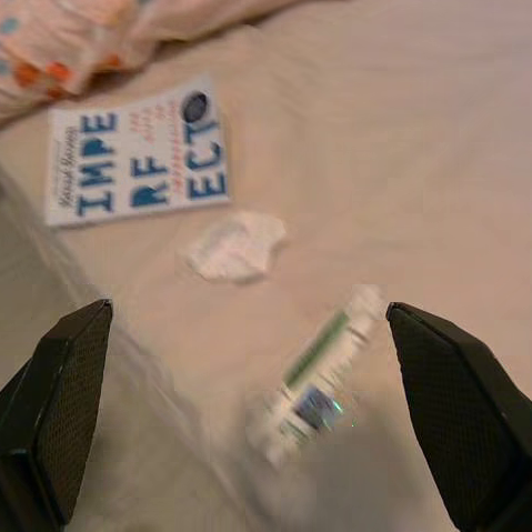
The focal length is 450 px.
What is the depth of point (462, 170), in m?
0.385
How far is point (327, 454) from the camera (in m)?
0.273
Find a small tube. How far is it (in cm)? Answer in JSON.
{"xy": [317, 372], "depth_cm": 30.2}
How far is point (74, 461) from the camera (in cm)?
8.1
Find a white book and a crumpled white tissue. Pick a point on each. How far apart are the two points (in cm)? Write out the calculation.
White book: pixel (139, 164), depth ~ 45.7 cm
Crumpled white tissue: pixel (238, 246), depth ~ 38.4 cm
Offset across the image ~ 12.8 cm
Depth offset = 45.7 - 38.4 = 7.3 cm
Total distance = sqrt(offset across the image**2 + depth offset**2) = sqrt(12.8**2 + 7.3**2) = 14.7 cm
